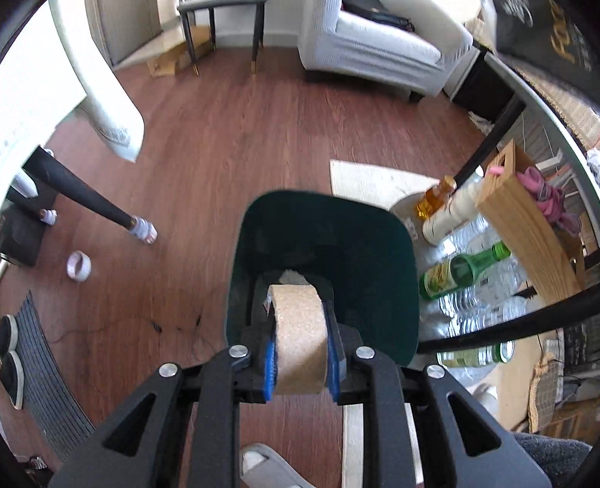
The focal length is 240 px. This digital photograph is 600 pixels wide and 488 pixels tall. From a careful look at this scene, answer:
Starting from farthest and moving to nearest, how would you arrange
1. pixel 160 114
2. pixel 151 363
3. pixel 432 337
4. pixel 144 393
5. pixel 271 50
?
pixel 271 50 → pixel 160 114 → pixel 151 363 → pixel 432 337 → pixel 144 393

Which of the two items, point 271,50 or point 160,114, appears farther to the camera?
point 271,50

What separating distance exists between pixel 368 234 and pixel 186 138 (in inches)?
27.38

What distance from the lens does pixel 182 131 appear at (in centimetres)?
70.3

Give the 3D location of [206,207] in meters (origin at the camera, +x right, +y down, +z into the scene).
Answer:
(-0.249, -0.097, 0.589)

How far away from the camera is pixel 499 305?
27.3 cm

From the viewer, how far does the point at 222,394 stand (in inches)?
2.18

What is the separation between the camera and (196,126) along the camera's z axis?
0.719 metres

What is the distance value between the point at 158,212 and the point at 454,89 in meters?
1.763

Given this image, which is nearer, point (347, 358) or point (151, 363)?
point (347, 358)

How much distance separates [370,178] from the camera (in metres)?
0.691

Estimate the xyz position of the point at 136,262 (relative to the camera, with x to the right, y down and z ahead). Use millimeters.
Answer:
(-424, 47, 505)

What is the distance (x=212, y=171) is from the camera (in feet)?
2.099

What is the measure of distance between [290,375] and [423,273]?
43.7 centimetres

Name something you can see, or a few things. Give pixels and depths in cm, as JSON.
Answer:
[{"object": "cardboard roll", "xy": [299, 338], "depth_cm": 8.7}, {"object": "dark green bin", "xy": [325, 269], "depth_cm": 51.1}]

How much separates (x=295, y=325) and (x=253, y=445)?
0.500 meters

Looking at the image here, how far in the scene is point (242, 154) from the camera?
0.676 metres

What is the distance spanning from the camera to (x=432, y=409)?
0.048 metres
